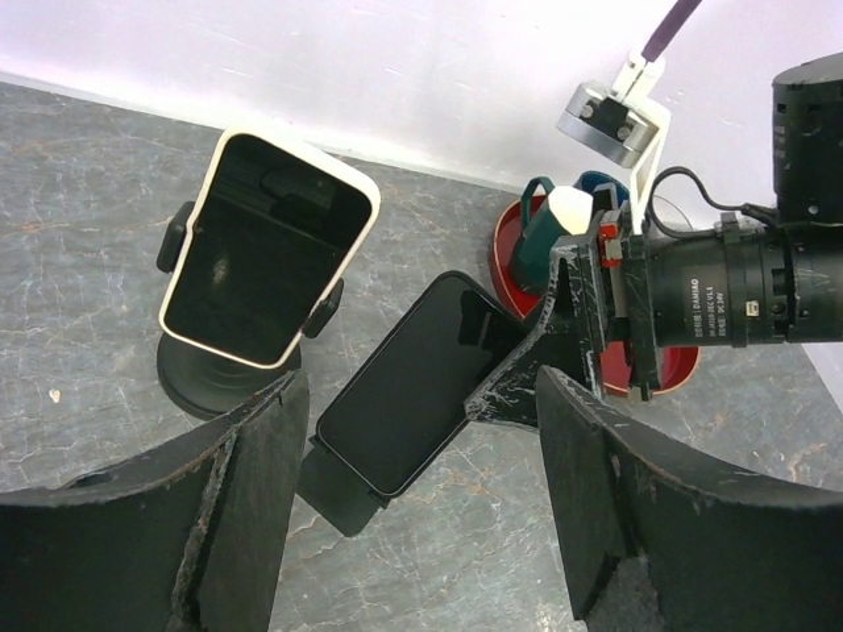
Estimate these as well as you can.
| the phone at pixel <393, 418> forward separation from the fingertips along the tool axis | 8.8 cm |
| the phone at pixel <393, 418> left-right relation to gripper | left |
